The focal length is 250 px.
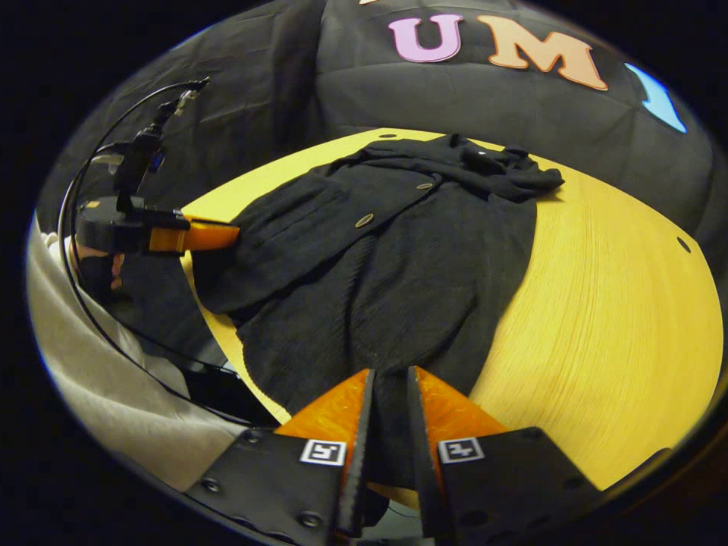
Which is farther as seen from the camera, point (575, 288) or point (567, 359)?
point (575, 288)

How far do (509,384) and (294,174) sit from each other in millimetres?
505

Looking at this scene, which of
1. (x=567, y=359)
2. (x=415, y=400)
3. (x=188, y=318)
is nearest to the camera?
(x=415, y=400)

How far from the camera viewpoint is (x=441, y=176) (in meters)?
0.323

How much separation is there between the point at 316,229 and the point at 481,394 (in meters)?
0.234

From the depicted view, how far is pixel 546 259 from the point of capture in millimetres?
208

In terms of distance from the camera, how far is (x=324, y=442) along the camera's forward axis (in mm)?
63

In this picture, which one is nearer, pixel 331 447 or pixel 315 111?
pixel 331 447

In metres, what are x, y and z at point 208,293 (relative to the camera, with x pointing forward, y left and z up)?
(0.228, 0.165, -0.020)

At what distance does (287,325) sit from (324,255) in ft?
0.272

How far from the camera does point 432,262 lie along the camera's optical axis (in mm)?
218

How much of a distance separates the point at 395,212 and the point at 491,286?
0.452 ft

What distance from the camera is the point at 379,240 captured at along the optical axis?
245 millimetres

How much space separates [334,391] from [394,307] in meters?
0.096

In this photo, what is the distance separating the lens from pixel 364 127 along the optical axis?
90.5 cm

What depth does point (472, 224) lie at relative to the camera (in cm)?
25.2

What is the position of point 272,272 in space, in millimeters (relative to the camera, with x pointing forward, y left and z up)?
(231, 88, 2)

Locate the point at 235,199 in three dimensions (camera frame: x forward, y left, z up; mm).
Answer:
(411, 243, 161)

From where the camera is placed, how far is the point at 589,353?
0.130 m

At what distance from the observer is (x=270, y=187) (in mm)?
419

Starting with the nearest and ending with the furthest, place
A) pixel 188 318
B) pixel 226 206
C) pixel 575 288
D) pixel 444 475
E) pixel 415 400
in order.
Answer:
1. pixel 444 475
2. pixel 415 400
3. pixel 575 288
4. pixel 226 206
5. pixel 188 318

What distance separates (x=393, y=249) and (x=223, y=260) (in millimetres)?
191

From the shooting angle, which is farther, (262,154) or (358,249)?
(262,154)
